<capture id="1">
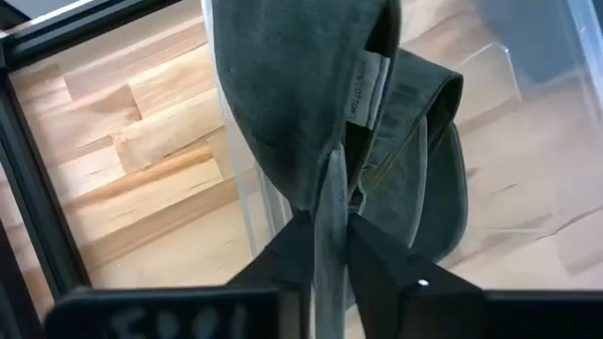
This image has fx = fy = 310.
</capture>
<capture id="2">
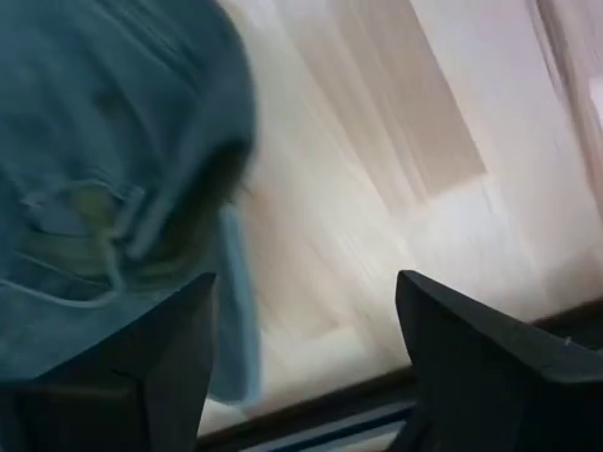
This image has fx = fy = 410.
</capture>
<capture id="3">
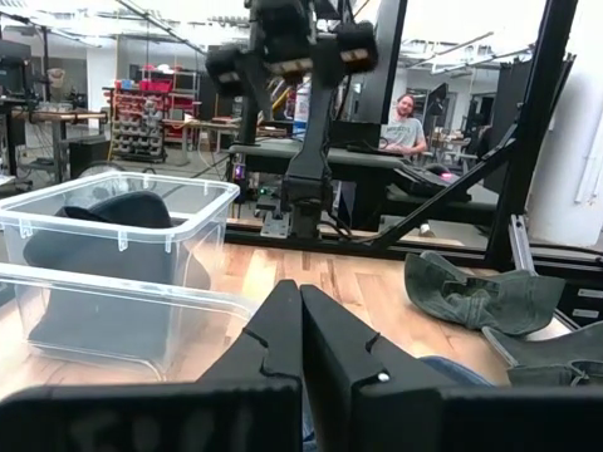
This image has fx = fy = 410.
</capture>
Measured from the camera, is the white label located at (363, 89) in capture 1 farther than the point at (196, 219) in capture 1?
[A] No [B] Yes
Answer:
A
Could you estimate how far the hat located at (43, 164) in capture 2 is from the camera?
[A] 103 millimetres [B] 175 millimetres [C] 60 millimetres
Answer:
B
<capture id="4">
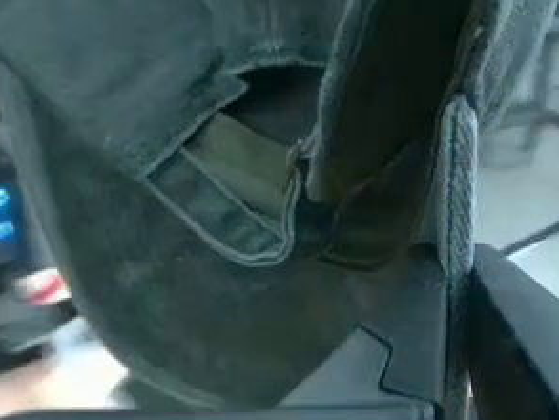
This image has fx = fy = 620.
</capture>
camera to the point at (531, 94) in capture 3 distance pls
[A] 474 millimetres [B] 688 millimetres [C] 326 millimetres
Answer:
B
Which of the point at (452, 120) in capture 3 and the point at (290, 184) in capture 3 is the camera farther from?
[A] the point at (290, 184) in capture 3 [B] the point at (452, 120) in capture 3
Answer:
B
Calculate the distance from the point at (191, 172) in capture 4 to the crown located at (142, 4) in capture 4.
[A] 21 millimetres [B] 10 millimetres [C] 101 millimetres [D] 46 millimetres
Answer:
D
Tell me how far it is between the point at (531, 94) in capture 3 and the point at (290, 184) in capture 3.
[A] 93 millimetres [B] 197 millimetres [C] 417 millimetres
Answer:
C
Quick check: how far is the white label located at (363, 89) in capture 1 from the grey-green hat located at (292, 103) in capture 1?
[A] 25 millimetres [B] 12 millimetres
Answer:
A
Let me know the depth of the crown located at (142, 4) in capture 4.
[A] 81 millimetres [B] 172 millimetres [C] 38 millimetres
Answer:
B
